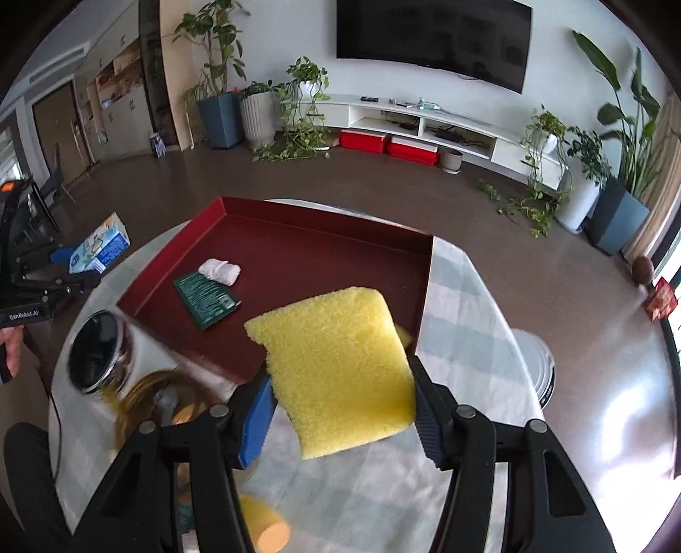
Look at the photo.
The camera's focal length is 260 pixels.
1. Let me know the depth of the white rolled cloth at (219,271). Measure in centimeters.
30 centimeters
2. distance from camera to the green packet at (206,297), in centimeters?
29 centimeters
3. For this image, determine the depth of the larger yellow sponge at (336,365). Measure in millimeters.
99 millimeters
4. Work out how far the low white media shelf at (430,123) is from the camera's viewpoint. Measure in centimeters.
143 centimeters
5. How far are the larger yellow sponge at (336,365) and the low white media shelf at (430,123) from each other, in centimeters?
189 centimeters
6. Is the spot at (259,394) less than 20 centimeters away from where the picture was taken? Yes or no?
yes
